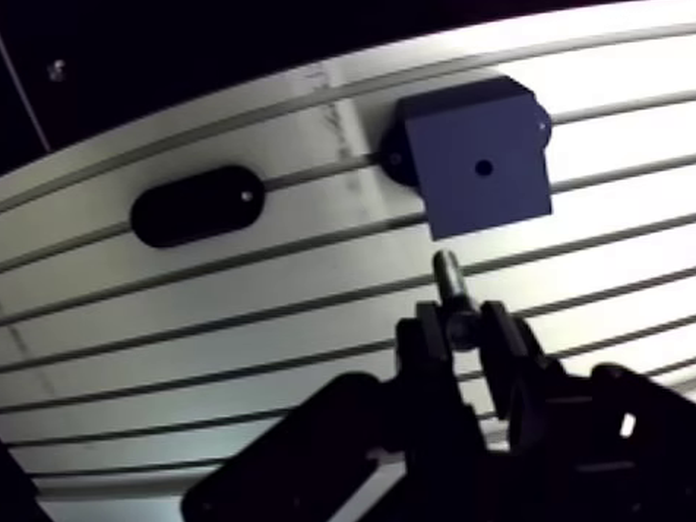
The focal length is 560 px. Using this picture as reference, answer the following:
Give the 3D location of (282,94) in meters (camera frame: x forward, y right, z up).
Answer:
(0.358, -0.043, 0.110)

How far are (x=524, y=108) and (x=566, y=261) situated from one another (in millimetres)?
159

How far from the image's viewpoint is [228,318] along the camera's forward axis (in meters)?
0.445

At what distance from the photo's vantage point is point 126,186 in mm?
391

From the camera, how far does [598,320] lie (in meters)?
0.428

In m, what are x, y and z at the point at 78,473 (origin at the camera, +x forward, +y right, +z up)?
(0.544, -0.303, -0.236)

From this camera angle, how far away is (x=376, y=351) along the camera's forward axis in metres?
0.449

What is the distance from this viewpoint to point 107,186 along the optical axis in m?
0.390

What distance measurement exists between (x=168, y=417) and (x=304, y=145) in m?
0.288

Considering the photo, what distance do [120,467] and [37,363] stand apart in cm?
14.4

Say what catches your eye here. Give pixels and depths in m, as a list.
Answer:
- dark blue block (475, 155): 0.301 m
- black oval holder (196, 205): 0.381 m

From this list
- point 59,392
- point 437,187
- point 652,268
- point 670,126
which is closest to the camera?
point 437,187

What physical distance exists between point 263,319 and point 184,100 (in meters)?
0.180

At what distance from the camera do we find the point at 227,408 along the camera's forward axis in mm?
482

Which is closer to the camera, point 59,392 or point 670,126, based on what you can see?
point 670,126

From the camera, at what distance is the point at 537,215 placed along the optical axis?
0.314 metres

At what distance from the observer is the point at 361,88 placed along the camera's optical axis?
1.184 feet

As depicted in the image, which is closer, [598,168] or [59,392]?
[598,168]
